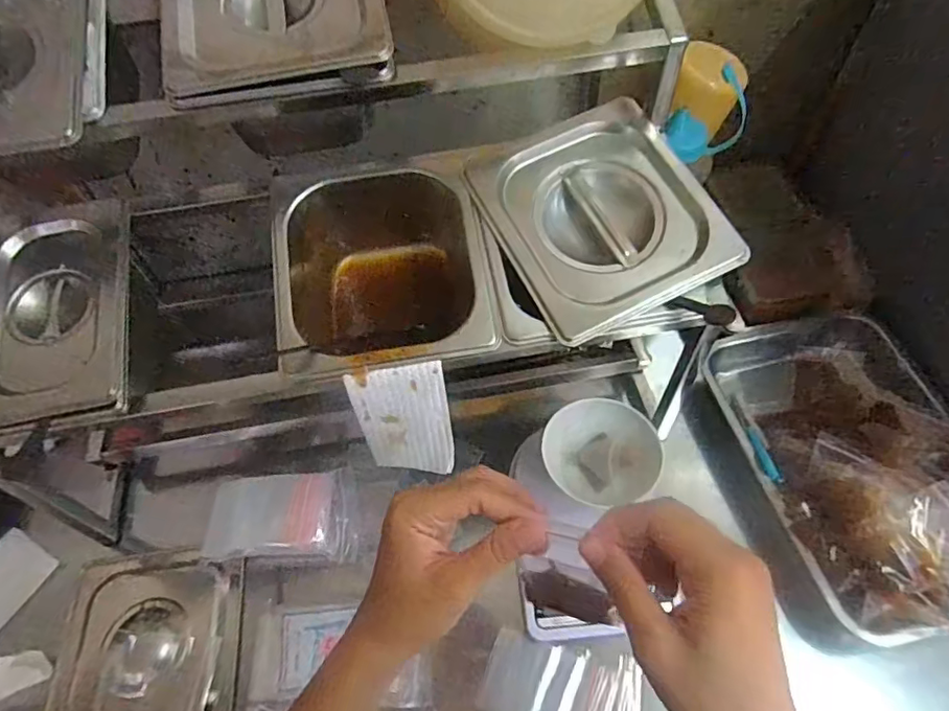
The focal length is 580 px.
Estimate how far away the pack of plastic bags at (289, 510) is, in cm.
57.5
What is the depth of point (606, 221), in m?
0.446
